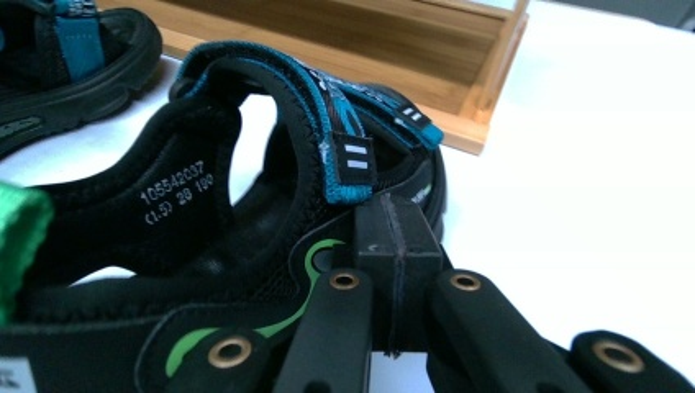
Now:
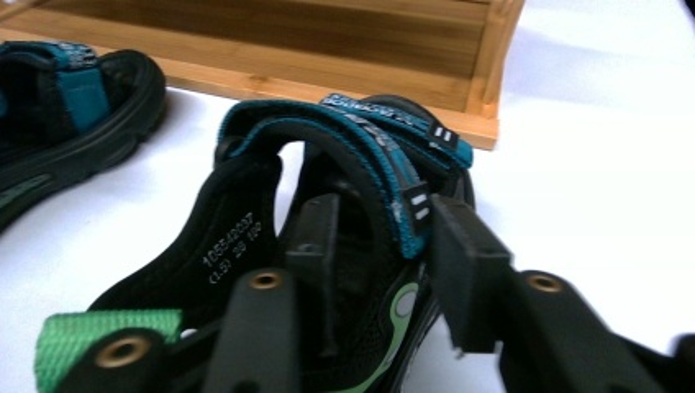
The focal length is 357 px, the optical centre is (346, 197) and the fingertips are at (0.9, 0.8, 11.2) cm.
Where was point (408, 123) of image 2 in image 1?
[378, 100]
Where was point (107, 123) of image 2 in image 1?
[101, 75]
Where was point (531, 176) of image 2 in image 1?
[512, 183]
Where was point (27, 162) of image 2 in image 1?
[16, 103]
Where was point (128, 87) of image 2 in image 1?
[125, 43]
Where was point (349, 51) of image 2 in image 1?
[355, 46]
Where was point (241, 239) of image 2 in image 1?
[188, 187]
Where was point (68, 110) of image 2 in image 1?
[63, 56]
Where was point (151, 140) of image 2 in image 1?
[145, 98]
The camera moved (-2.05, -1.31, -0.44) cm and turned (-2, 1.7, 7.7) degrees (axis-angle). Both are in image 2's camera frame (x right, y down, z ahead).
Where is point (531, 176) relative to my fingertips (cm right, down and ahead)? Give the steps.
Match in image 1: (512, 183)
Lens distortion: small
With the camera's turn undone = (512, 183) rotated by (2, -1.7, -7.7) degrees = (496, 150)
Parallax in x = 496 - 531 = -35 px
Pixels from centre = 496 - 346 = 150 px
Depth = (focal length · move right - pixels from centre · move ahead) / parallax = (357 · (-2.05) - 150 · (-0.44)) / (-35) = (-731.85 - (-66)) / (-35) = -665.85 / (-35) = 19.0 cm
Right of the camera ≈ 10.0 cm
Down from the camera ≈ -1.2 cm
From the fingertips = (right, down, depth) - fingertips = (10.0, -1.2, 19.0) - (0.9, 0.8, 11.2) = (9.1, -2.0, 7.8) cm
Would the fingertips close on that exact spot? no
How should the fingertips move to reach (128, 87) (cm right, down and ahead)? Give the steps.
Match in image 1: (125, 43)
Lens distortion: small
With the camera's turn undone = (125, 43) rotated by (2, -1.7, -7.7) degrees = (86, 58)
Parallax in x = 86 - 128 = -42 px
Pixels from centre = 86 - 346 = -260 px
Depth = (focal length · move right - pixels from centre · move ahead) / parallax = (357 · (-2.05) - (-260) · (-0.44)) / (-42) = (-731.85 - 114.4) / (-42) = -846.25 / (-42) = 20.1 cm
Right of the camera ≈ -12.4 cm
Down from the camera ≈ -6.3 cm
From the fingertips = (right, down, depth) - fingertips = (-12.4, -6.3, 20.1) - (0.9, 0.8, 11.2) = (-13.3, -7.1, 8.9) cm
Would the fingertips close on that exact spot? no
